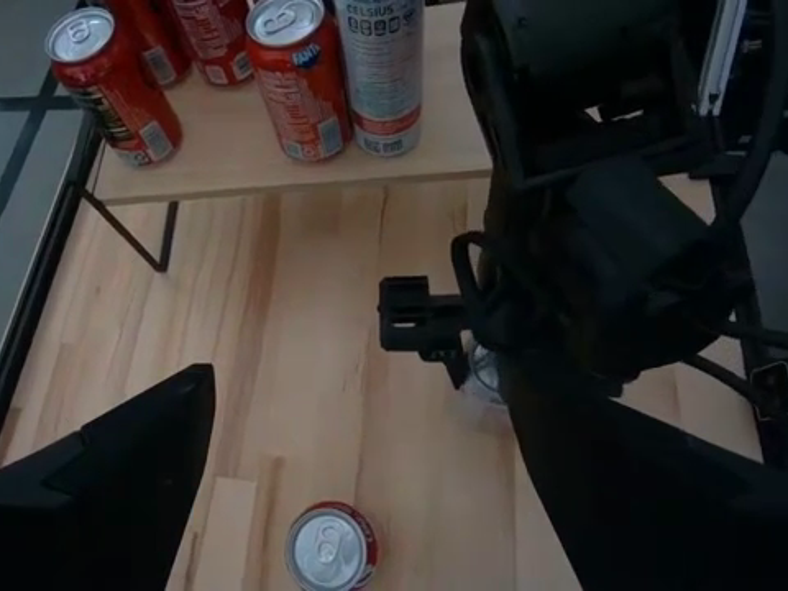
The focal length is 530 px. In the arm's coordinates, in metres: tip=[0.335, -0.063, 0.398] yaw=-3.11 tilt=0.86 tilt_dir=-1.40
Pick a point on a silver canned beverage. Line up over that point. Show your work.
Silver canned beverage: pixel (393, 137)
Where the gripper would land: (404, 541)
Gap right in the picture: about 0.016 m, after correcting for the viewing angle (in raw pixels, the point is left of the landing spot)
Gap up in the picture: about 0.281 m
Picture right, in the arm's axes = (cos(yaw), sin(yaw)) = (cos(-3.11), sin(-3.11)) = (-1.000, -0.032)
Picture up, in the arm's axes = (-sin(yaw), cos(yaw)) = (0.032, -1.000)
Move = gap right * picture right + gap up * picture up = 0.016 * (-1.000, -0.032) + 0.281 * (0.032, -1.000) = (-0.007, -0.282) m
Goal = tip + move = (0.335, -0.063) + (-0.007, -0.282) = (0.328, -0.345) m
Length of the move = sqrt((-0.007)^2 + (-0.282)^2) = 0.282 m
Already lined up (within 0.02 m)? 0.282 >= 0.02, so no
